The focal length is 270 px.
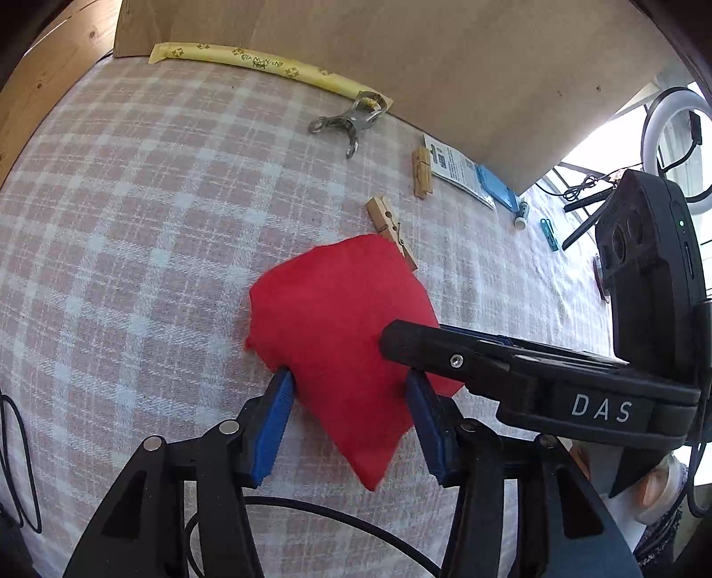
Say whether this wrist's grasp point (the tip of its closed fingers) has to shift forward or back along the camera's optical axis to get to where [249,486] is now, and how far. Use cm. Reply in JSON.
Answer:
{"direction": "back", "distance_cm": 7.1}

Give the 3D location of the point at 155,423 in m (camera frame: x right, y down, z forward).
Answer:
(-0.102, 0.064, 0.104)

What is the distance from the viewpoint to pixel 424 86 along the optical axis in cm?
21.2

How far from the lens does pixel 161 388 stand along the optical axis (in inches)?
4.36

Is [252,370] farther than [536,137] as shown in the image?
No

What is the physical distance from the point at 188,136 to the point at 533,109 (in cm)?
34.1

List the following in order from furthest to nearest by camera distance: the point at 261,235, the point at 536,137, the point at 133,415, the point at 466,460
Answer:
the point at 536,137 → the point at 261,235 → the point at 133,415 → the point at 466,460

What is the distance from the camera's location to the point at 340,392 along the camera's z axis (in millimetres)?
115

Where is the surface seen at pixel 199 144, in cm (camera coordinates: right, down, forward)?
(-10.6, -10.7, 14.5)

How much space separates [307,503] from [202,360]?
0.098m

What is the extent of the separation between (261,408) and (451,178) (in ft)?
0.851

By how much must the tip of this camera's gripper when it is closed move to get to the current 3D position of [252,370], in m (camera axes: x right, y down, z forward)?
(-0.052, 0.002, 0.003)

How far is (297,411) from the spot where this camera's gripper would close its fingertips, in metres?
0.039

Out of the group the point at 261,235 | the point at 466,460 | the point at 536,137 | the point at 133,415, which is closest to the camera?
the point at 466,460

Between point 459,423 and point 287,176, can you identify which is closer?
point 459,423

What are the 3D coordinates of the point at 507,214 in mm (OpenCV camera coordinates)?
(191, -105, 285)

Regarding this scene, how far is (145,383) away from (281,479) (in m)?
0.088

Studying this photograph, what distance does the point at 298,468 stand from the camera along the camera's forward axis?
12.8cm

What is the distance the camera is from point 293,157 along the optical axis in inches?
6.87

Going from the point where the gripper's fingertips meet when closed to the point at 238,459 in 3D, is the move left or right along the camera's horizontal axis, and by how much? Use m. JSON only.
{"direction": "left", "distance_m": 0.032}

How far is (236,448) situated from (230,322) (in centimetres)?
7.8

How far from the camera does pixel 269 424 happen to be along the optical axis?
82 millimetres

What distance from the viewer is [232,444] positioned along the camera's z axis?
0.224ft

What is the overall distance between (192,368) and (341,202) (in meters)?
0.141

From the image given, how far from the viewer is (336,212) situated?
0.584 ft

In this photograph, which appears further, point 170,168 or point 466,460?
point 170,168

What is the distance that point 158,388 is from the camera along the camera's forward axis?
0.360 ft
